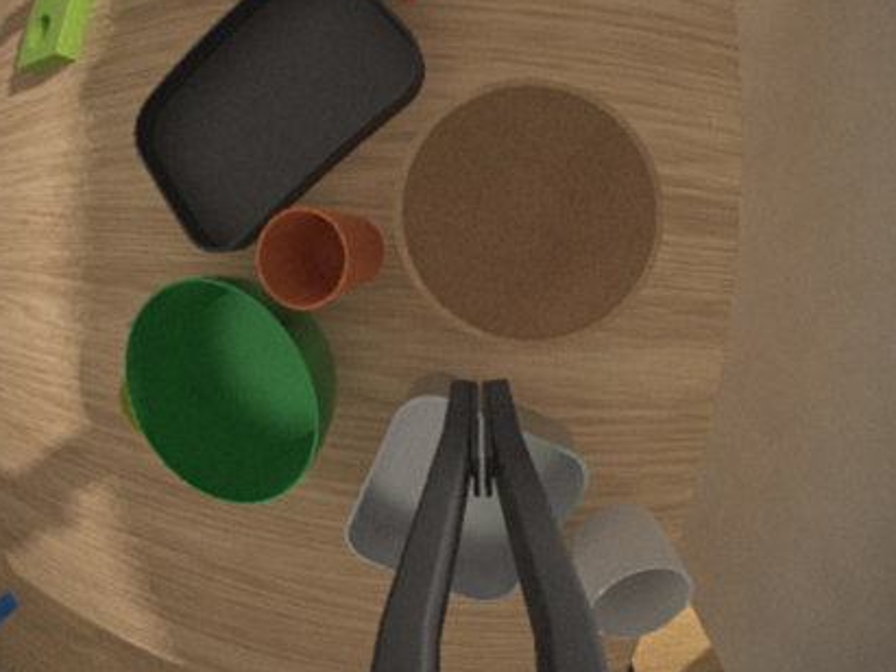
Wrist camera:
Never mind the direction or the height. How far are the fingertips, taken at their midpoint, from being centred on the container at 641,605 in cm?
19.6
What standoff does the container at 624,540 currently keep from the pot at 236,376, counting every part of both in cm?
18.2
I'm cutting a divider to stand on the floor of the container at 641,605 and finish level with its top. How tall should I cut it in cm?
7.2
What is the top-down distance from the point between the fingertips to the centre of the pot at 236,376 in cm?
15.3
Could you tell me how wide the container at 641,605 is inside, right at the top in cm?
6.5
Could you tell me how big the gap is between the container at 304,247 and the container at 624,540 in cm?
22.1
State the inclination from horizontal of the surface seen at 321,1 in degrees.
0
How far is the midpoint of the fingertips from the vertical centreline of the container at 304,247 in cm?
9.3
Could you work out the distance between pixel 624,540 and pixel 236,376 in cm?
27.8
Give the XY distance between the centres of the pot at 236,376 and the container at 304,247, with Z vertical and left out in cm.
10.1
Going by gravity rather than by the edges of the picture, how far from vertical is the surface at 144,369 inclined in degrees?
4
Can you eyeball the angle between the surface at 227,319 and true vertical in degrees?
90
